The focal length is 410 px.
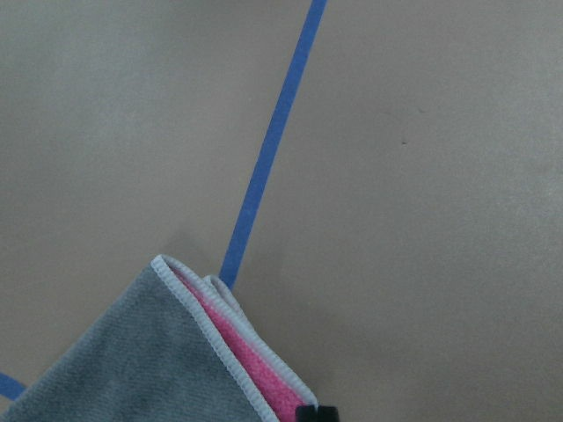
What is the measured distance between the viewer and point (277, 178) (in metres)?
0.235

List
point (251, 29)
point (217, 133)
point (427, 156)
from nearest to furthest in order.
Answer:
point (427, 156), point (217, 133), point (251, 29)

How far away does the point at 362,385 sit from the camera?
188 mm

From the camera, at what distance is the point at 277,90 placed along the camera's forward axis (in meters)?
0.255

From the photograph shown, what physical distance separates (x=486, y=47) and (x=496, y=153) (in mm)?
67

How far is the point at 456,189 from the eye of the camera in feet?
0.683

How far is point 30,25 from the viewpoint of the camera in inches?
13.33

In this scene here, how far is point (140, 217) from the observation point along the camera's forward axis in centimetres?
24.8

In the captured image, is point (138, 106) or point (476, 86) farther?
point (138, 106)

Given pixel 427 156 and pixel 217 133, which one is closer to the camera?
pixel 427 156

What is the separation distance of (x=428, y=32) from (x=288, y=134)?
4.10 inches

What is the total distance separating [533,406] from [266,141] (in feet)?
0.609

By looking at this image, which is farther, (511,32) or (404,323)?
(511,32)

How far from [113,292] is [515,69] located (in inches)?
10.19

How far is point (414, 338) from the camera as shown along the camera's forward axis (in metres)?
0.190

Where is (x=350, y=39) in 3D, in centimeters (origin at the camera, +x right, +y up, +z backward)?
(4.3, 10.7, -25.5)

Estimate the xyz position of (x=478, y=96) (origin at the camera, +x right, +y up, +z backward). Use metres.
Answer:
(0.108, 0.062, -0.222)

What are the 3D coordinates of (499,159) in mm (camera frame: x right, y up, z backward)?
(112, 26, -208)

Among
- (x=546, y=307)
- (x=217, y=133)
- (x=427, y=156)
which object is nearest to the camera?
(x=546, y=307)

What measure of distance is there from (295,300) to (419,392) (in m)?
0.071

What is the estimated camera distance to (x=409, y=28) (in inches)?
9.72

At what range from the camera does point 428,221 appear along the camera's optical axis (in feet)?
0.676

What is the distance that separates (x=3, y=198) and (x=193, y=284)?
0.175 metres
